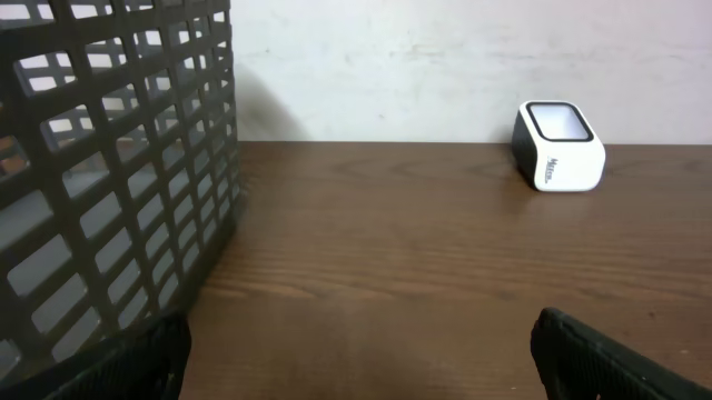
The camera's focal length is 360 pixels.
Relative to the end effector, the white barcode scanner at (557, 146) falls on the right.
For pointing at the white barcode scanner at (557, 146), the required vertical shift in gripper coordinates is down.
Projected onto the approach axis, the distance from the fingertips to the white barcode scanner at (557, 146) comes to 0.363 m.
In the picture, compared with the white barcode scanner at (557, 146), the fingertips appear lower.
